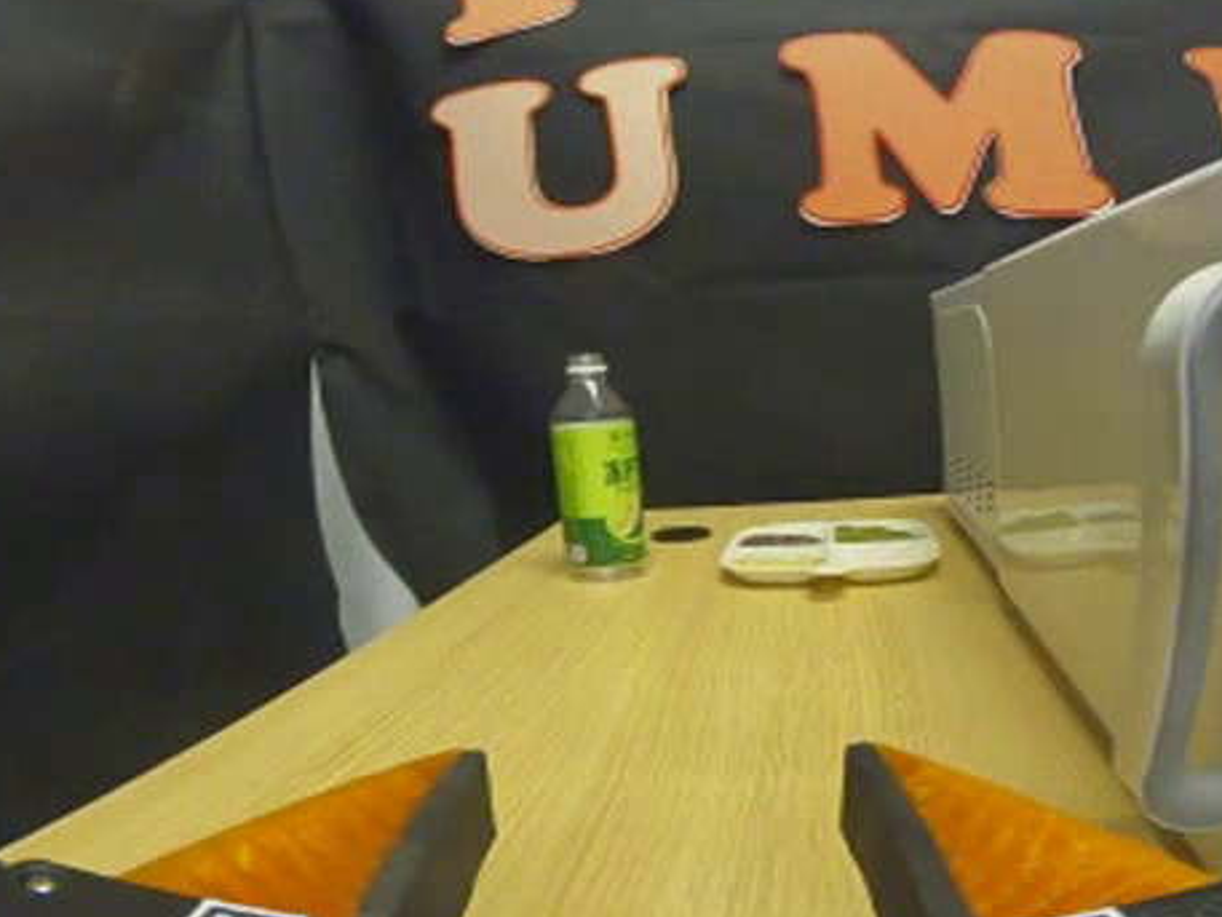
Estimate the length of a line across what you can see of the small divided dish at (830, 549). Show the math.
Real span ≈ 17.1 cm
Opposite edges: (720, 555), (939, 548)
Apparent span = √((939 - 720)² + (555 - 548)²) = 219 px
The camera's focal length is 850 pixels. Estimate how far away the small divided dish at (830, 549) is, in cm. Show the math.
Distance = focal length · real span / apparent span = 850 · 17.1 / 219 = 66.4 cm
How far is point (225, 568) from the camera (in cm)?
87.1
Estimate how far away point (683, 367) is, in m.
0.99
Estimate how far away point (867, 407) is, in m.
0.96
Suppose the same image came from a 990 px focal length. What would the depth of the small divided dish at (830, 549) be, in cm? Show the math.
Distance = focal length · real span / apparent span = 990 · 17.1 / 219 = 77.3 cm
